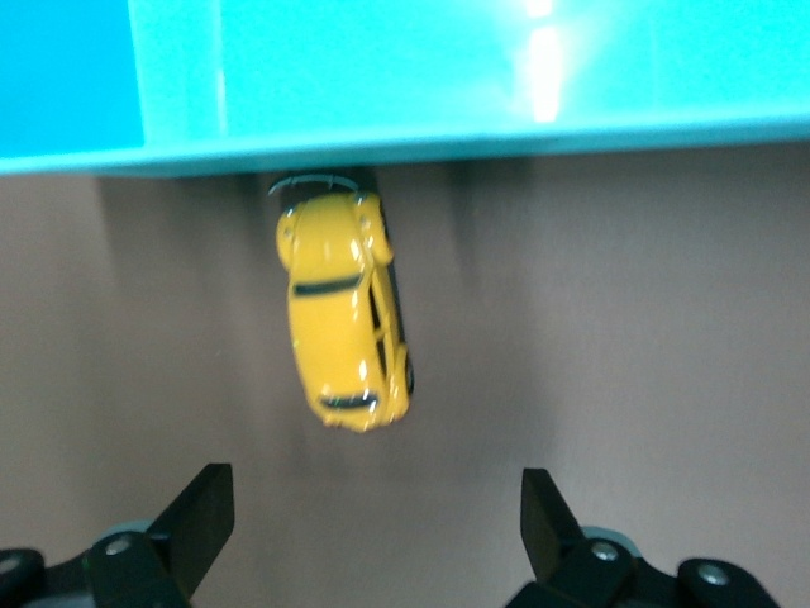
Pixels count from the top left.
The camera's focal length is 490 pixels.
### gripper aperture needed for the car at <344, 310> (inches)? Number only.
2.0

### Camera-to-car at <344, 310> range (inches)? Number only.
8.0

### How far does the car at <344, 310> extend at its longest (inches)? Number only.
4.7

